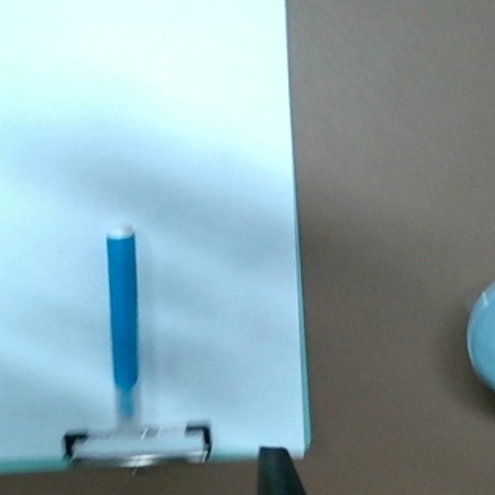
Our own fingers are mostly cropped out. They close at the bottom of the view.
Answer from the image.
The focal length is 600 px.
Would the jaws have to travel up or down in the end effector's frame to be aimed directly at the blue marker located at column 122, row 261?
Up.
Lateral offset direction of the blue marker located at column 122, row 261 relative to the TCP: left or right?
Left.
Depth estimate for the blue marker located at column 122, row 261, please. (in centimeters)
35 centimeters.
